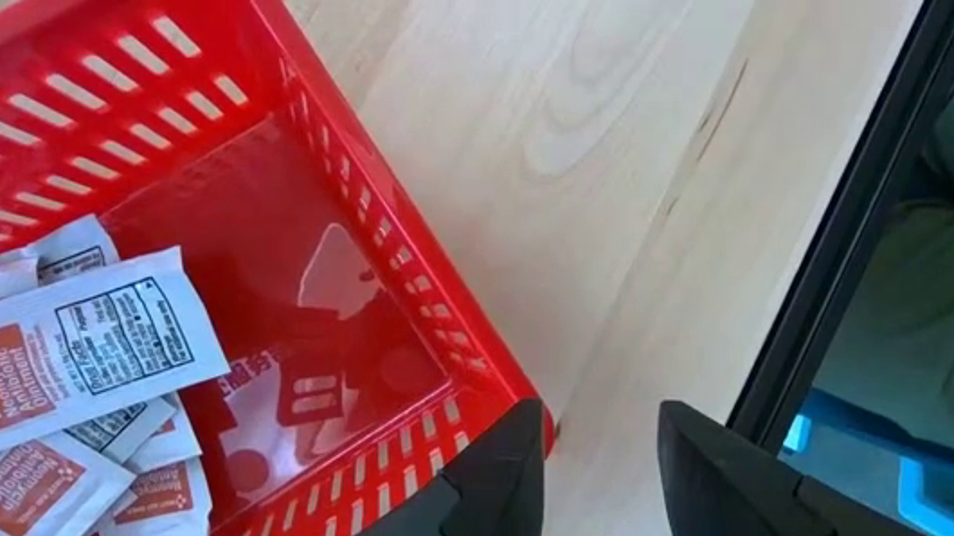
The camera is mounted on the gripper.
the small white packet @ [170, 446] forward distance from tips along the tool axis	0.03 m
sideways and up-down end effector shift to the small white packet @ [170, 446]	0.11 m left; 0.02 m down
